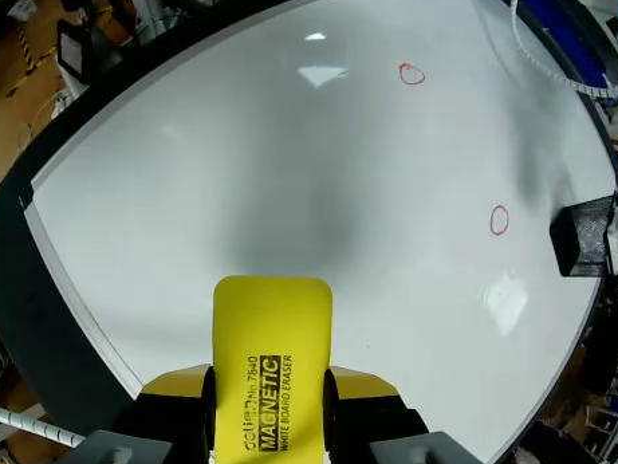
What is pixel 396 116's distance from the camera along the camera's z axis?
23.5 cm

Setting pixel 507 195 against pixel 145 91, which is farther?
pixel 507 195

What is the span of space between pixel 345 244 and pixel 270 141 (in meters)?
0.10

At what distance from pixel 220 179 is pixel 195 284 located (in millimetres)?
81

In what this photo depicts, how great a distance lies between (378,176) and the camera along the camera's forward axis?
8.78 inches

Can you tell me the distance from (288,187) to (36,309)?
257 millimetres

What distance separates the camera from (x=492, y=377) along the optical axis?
22.0 centimetres

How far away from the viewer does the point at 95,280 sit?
0.576ft

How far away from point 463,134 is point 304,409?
27.8 centimetres

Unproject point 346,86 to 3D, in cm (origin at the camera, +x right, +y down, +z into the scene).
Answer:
(3.7, -13.1, 23.1)

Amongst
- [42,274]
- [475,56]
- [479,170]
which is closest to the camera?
[42,274]

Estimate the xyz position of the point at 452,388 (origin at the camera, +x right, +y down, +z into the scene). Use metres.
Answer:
(0.140, 0.141, 0.211)

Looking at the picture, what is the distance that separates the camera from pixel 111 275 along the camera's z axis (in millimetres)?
179

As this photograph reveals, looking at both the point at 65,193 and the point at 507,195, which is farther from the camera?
the point at 507,195

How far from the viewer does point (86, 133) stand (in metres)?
0.19

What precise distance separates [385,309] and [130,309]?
19.7 cm

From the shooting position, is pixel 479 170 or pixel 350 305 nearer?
pixel 350 305

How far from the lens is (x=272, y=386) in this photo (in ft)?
0.30

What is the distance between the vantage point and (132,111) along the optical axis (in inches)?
7.82

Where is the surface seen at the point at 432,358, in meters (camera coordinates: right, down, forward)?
(0.110, 0.106, 0.211)

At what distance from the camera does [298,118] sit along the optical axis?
0.719ft

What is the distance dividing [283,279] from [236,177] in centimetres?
12.6

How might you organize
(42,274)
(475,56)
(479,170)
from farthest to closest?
(475,56) → (479,170) → (42,274)
